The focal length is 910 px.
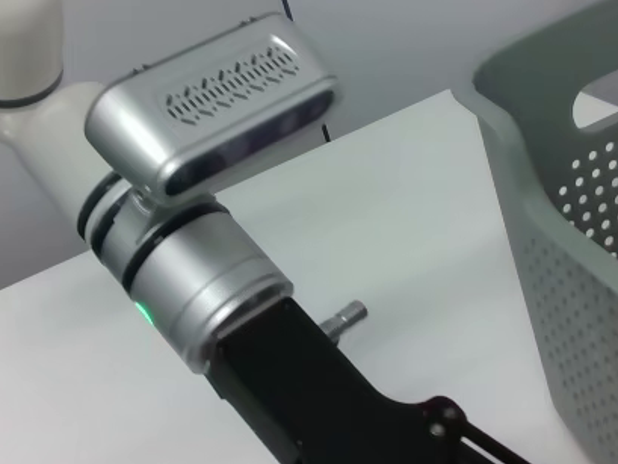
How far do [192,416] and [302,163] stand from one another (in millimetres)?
329

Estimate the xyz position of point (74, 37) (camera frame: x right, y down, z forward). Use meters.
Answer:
(-0.224, -0.186, 0.865)

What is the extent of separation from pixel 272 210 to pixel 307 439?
435 mm

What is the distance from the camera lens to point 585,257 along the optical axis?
1.119ft

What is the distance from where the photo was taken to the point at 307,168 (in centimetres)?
84.0

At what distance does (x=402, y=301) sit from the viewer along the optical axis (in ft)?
2.043

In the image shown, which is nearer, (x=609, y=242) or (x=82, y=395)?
(x=609, y=242)

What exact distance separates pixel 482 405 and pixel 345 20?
508 millimetres

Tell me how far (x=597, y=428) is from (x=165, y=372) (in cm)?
31.2

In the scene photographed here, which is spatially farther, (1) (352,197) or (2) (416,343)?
(1) (352,197)

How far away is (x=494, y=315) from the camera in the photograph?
58.2cm

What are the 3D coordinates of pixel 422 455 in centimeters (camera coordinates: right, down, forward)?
(4.5, 9.0, 37.2)

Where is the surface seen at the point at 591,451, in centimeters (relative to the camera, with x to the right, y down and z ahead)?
(13.6, 10.6, 45.5)

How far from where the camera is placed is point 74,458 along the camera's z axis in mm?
587

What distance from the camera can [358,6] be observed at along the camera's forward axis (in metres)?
0.913

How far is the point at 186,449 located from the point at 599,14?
339 millimetres

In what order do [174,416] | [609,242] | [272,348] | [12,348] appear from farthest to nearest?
1. [12,348]
2. [174,416]
3. [609,242]
4. [272,348]

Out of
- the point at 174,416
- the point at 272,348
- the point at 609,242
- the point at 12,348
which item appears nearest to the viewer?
the point at 272,348

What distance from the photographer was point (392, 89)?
962 millimetres

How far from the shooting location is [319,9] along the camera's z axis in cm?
90.6

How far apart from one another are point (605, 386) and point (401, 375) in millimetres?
182

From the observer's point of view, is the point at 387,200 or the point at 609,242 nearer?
the point at 609,242

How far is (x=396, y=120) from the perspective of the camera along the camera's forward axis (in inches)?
34.27
